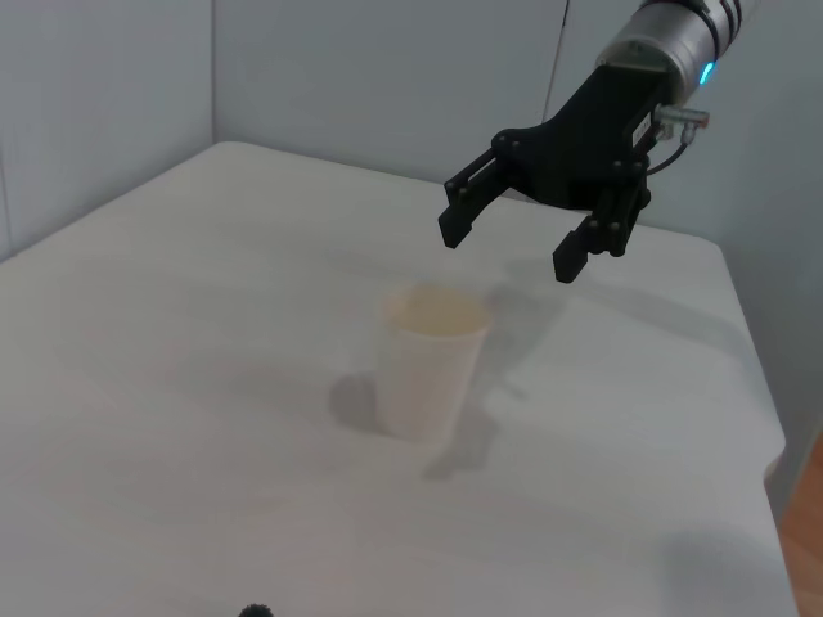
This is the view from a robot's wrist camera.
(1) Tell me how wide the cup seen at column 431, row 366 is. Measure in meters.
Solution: 0.061 m
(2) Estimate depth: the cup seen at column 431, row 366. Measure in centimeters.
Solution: 45.2 cm
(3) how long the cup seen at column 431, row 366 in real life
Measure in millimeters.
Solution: 101 mm
